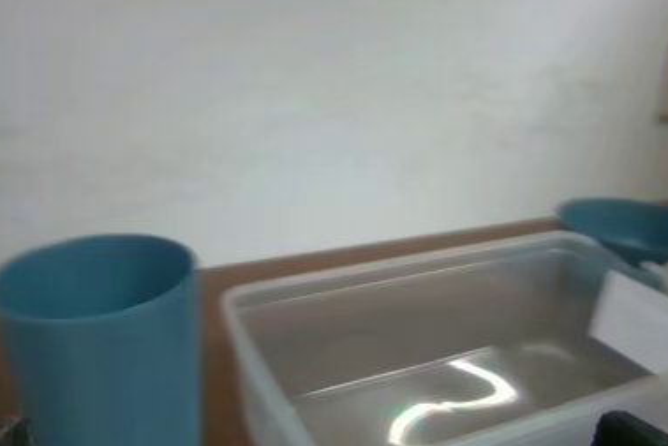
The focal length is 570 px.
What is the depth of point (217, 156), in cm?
61.4
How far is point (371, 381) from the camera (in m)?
0.452
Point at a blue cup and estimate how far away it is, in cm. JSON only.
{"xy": [92, 297], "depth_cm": 29.5}
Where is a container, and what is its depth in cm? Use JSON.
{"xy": [651, 231], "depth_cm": 68.9}
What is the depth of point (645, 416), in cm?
30.0
